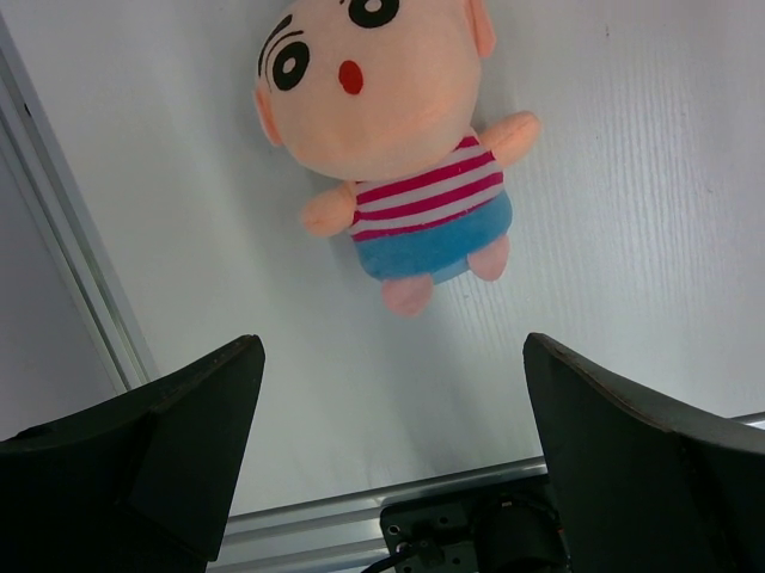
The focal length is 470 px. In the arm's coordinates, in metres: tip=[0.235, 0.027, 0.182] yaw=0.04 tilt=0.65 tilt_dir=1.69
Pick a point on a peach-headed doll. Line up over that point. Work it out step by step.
Peach-headed doll: pixel (367, 86)
Going straight down, the gripper lands at: (406, 278)
Offset right in the image ≈ -0.015 m
Offset up in the image ≈ 0.092 m
Image right, in the arm's axes = (cos(yaw), sin(yaw)) = (cos(0.04), sin(0.04)) = (0.999, 0.040)
Image up, in the arm's axes = (-sin(yaw), cos(yaw)) = (-0.040, 0.999)
Move = offset right × image right + offset up × image up = -0.015 × (0.999, 0.040) + 0.092 × (-0.040, 0.999) = (-0.019, 0.091) m
New position = tip + move = (0.235, 0.027) + (-0.019, 0.091) = (0.216, 0.118) m
Length of the move = √((-0.019)² + 0.091²) = 0.093 m
Lined up already (within 0.02 m)? 0.093 ≥ 0.02, so no
